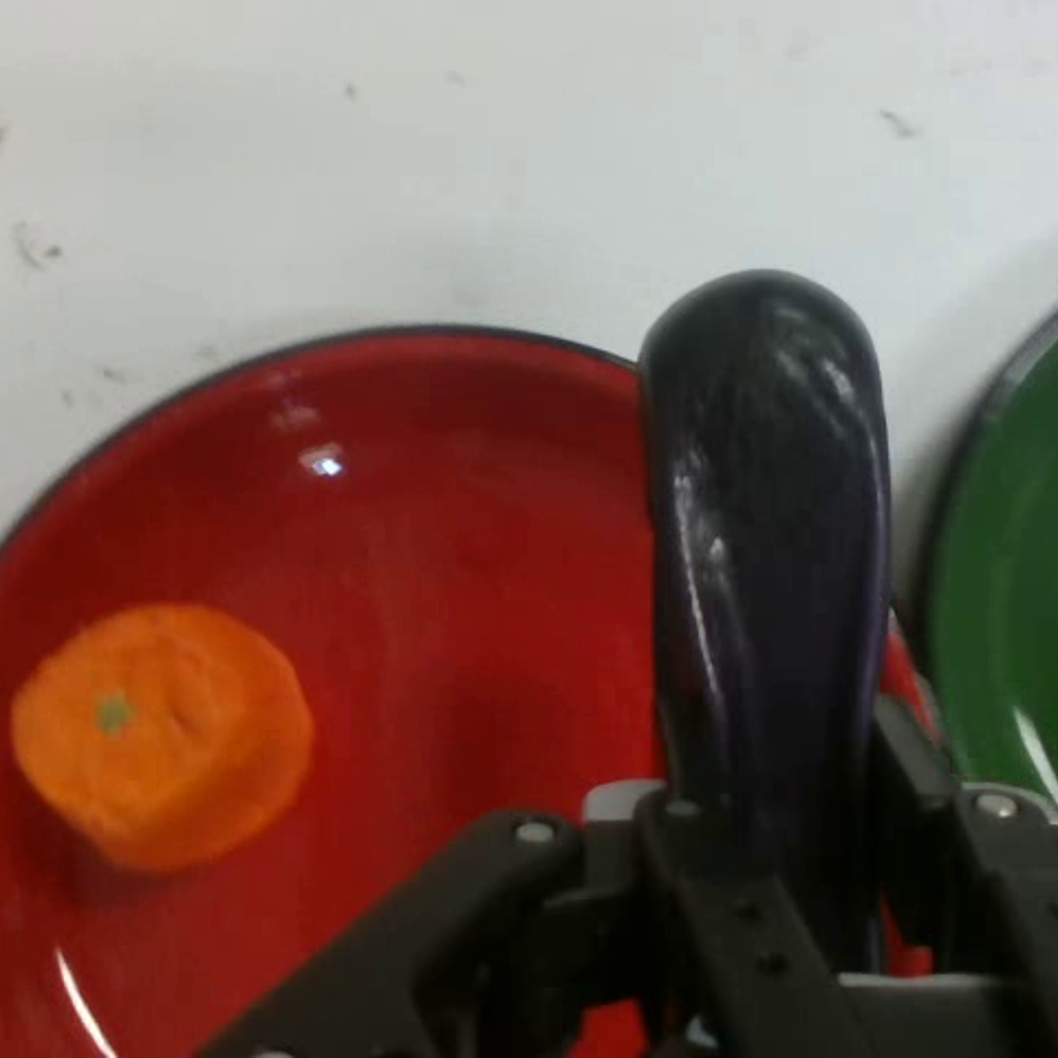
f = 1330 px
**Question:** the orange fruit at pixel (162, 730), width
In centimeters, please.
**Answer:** I'd estimate 6.0 cm.

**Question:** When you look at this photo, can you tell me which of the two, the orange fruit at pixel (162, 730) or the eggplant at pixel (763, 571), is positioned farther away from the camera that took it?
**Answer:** The orange fruit.

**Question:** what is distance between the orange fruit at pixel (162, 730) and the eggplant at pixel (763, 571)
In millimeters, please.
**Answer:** Looks like 181 mm.

